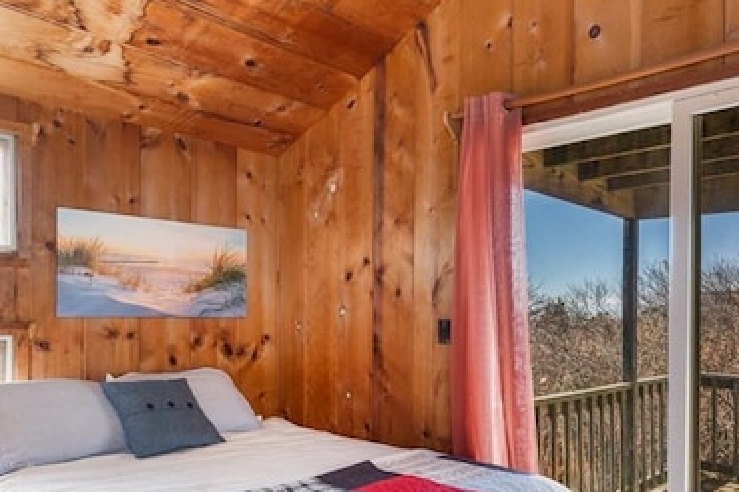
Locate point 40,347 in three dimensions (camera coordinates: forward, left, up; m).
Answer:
(2.84, 1.48, -0.47)

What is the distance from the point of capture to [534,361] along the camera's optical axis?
2.81m

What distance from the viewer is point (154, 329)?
10.6 feet

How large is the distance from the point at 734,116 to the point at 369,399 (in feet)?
6.83

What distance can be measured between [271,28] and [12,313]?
170 cm

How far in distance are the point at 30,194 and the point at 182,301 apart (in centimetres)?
87

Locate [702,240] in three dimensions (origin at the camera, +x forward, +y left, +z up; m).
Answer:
(2.23, -1.21, 0.02)

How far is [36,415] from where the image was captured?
245cm

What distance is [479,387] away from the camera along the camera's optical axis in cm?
255

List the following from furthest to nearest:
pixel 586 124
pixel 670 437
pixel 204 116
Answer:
1. pixel 204 116
2. pixel 586 124
3. pixel 670 437

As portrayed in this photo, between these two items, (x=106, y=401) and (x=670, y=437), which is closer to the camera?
(x=670, y=437)

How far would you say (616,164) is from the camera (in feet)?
8.79

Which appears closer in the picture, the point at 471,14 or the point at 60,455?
the point at 60,455

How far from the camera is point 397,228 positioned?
3.20 metres

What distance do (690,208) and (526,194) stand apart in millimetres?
780

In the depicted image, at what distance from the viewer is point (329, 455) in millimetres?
2442

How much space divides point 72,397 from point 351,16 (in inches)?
82.3

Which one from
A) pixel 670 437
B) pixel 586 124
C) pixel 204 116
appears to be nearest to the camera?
pixel 670 437

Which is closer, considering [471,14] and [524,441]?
[524,441]

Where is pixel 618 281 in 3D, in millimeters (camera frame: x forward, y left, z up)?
(2601, -1059, -157)

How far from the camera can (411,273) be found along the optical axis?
3107mm

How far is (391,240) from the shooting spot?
323 cm

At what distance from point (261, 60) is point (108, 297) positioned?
1.36 meters
